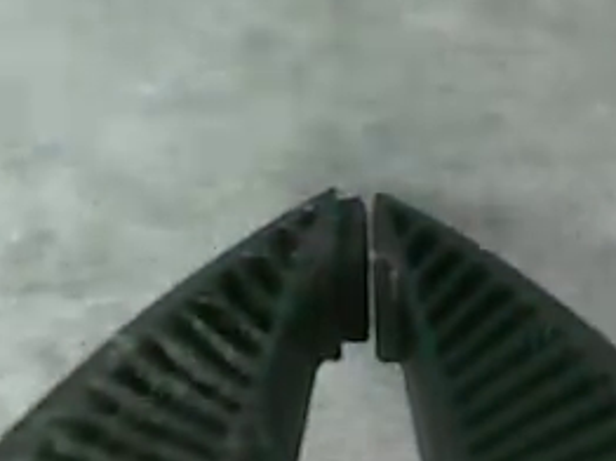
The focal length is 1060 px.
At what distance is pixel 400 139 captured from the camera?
12.1 centimetres

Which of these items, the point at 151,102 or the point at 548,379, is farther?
the point at 151,102

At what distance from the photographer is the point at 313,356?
0.377ft

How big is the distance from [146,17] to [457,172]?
39 mm

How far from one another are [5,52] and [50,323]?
0.106 feet

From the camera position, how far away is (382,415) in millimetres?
133

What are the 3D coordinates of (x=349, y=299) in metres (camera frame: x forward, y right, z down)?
(0.122, 0.005, 0.008)

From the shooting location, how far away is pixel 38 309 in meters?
0.131

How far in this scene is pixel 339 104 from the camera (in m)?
0.120

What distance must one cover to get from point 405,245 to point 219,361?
0.025 meters

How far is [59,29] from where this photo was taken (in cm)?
11.9

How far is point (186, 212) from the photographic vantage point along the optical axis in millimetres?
126

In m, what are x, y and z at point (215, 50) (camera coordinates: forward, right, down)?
(0.119, -0.010, -0.020)

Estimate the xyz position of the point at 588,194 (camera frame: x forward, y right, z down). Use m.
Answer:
(0.122, 0.032, -0.004)

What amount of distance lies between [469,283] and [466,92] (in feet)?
0.073

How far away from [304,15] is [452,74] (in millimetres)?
18

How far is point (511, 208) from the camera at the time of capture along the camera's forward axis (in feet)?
0.404

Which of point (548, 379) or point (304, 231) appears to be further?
point (304, 231)

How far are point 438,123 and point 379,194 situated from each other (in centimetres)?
1.1

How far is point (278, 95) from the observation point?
120 millimetres
